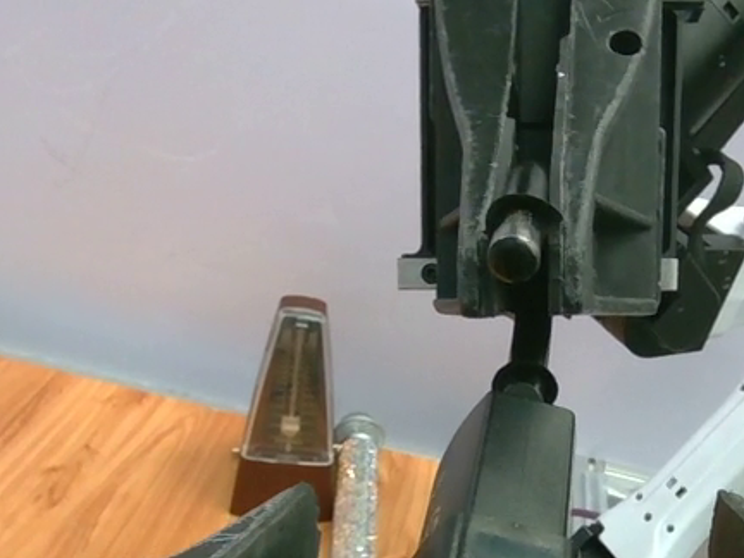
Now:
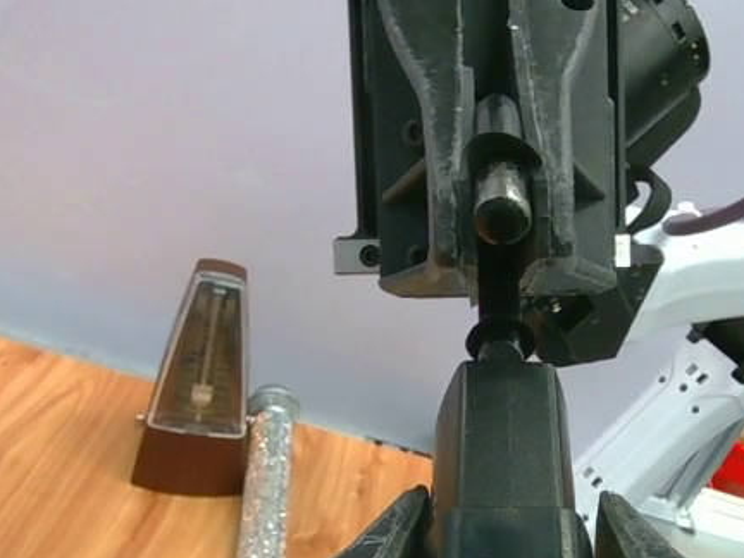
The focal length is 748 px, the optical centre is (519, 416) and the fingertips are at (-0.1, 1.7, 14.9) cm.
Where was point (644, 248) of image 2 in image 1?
[728, 238]
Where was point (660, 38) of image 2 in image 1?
[714, 22]
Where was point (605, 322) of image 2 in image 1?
[691, 310]
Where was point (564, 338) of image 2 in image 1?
[650, 328]
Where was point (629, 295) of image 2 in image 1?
[715, 283]
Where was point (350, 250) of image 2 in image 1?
[413, 268]
